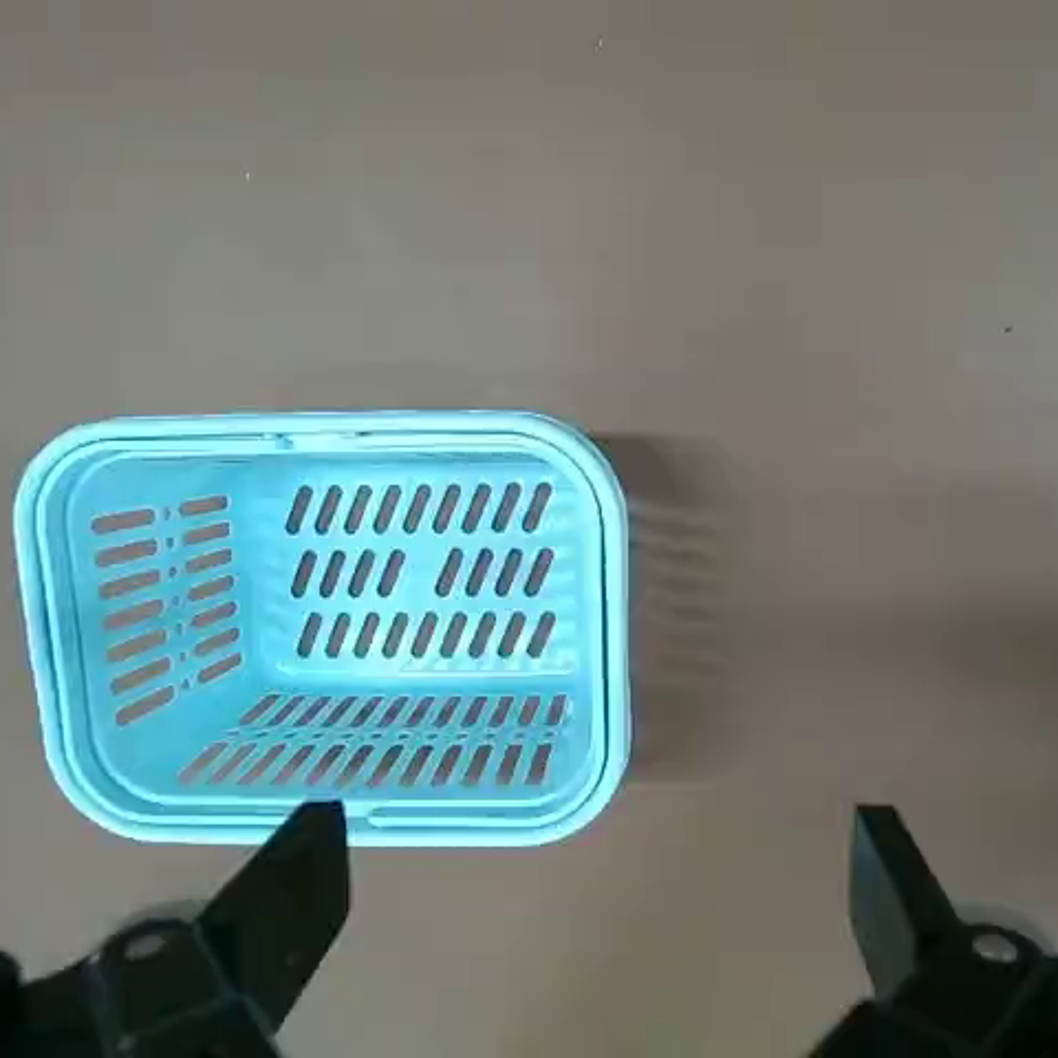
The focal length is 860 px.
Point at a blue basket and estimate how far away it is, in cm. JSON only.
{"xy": [285, 611], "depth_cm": 63.4}
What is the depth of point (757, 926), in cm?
66.7
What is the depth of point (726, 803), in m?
0.650
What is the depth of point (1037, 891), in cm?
65.4
